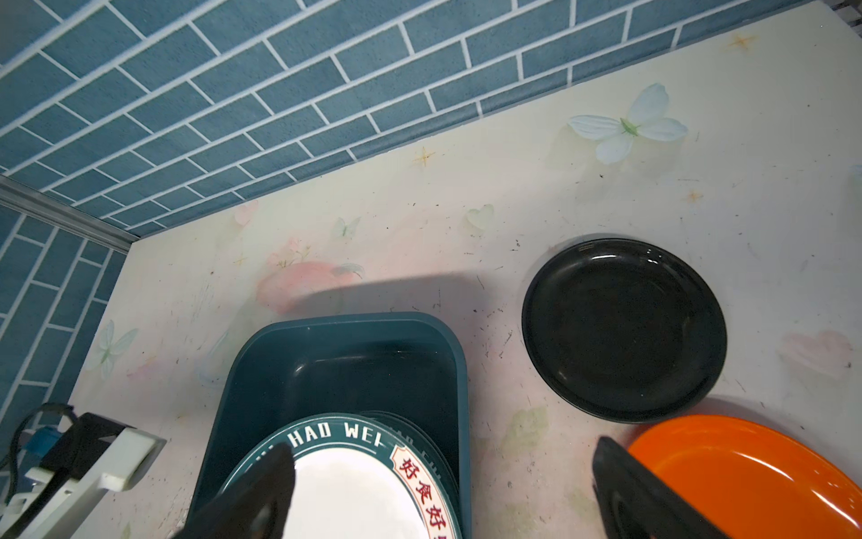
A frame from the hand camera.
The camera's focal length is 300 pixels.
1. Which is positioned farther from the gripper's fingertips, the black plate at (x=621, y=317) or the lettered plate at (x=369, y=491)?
The black plate.
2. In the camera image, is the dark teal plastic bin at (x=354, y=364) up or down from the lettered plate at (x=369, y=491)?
Up.
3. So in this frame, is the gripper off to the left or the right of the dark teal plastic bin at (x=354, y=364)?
Right.
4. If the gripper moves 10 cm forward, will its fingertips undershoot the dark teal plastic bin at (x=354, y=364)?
Yes.
